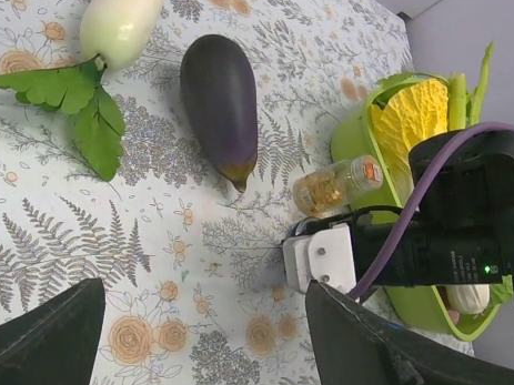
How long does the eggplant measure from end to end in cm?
It comes to about 13.1 centimetres.
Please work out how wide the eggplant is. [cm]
Best guess: 6.8 centimetres.
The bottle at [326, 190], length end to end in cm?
About 10.3 centimetres.
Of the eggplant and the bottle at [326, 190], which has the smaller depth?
The eggplant.
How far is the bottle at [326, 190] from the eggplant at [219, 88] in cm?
About 17.9 centimetres, straight-line.
